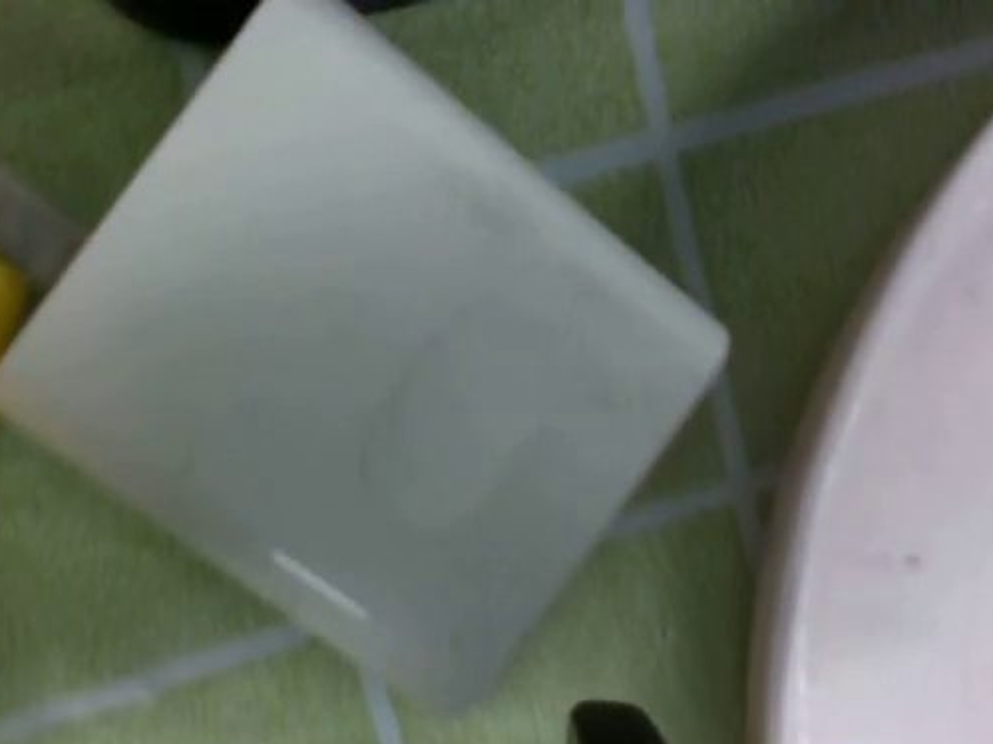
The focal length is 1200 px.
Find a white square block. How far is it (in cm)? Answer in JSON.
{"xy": [369, 418], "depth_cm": 13.3}
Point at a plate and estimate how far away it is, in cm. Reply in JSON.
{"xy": [914, 599], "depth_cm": 16.2}
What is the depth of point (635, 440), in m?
0.139
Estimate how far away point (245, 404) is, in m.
0.131
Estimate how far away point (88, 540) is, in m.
0.151
